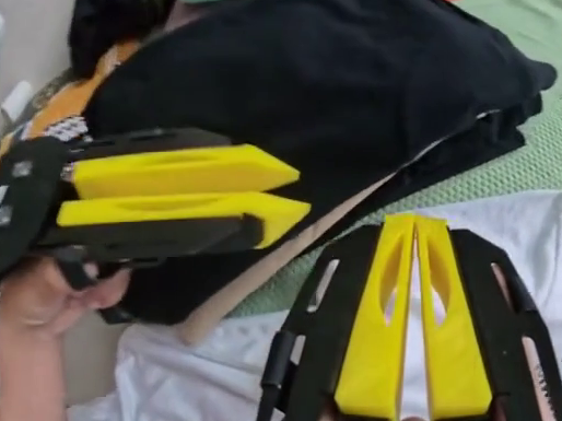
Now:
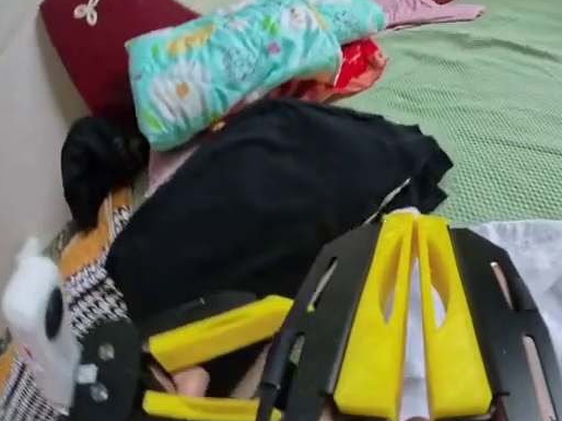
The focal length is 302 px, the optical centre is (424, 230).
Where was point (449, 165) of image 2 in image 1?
[537, 111]
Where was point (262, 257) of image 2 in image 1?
[291, 140]
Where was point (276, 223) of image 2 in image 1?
[324, 100]
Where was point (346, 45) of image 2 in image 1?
out of view
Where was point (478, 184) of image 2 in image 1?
[558, 143]
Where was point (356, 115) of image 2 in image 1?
[460, 10]
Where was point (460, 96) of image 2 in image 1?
[546, 49]
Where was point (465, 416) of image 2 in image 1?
on the gripper
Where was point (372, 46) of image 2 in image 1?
out of view
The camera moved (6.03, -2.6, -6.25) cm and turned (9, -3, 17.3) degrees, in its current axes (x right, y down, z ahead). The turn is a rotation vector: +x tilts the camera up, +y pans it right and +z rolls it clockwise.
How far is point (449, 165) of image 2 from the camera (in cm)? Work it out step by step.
Match in image 1: (537, 111)
Lens distortion: too large to triangulate
Estimated depth ≈ 35.3 cm
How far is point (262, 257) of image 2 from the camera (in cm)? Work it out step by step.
Match in image 1: (291, 140)
Lens distortion: too large to triangulate
Estimated depth ≈ 24.2 cm
